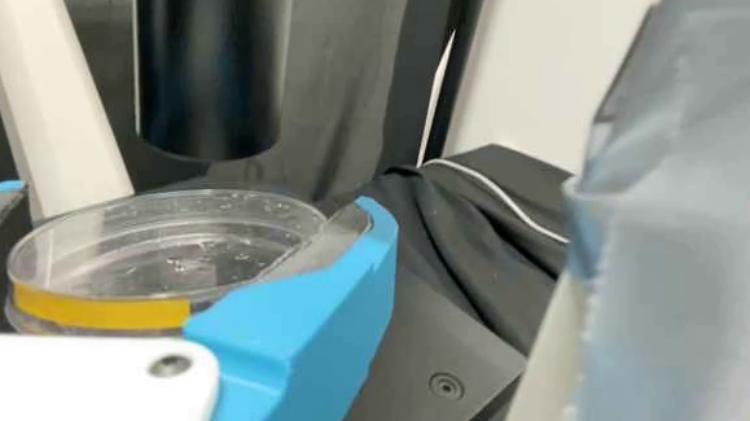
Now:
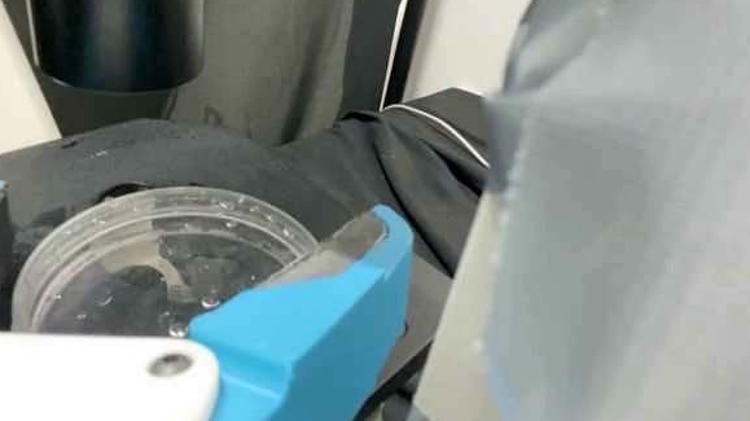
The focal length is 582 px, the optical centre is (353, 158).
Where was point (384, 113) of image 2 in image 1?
[424, 168]
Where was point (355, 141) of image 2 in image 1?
[396, 196]
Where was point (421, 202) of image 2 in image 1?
[464, 259]
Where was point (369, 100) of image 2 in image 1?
[410, 154]
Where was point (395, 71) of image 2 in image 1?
[435, 127]
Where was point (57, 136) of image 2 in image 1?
[130, 192]
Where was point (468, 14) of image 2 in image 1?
[507, 72]
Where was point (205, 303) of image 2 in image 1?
hidden
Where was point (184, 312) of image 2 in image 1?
hidden
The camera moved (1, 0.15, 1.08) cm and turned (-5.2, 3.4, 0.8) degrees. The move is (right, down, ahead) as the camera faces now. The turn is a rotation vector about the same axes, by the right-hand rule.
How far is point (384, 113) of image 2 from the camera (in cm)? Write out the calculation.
In image 1: (424, 168)
Lens distortion: small
With the camera's turn undone = (424, 168) rotated by (5.2, -3.4, -0.8) degrees = (389, 114)
Parallax in x = 389 − 384 = 5 px, too small to triangulate
Estimated depth ≈ 90.8 cm
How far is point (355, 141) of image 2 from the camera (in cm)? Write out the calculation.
In image 1: (396, 196)
Lens distortion: small
With the camera's turn undone = (396, 196) rotated by (5.2, -3.4, -0.8) degrees = (361, 143)
Parallax in x = 361 − 355 = 6 px, too small to triangulate
Estimated depth ≈ 80.6 cm
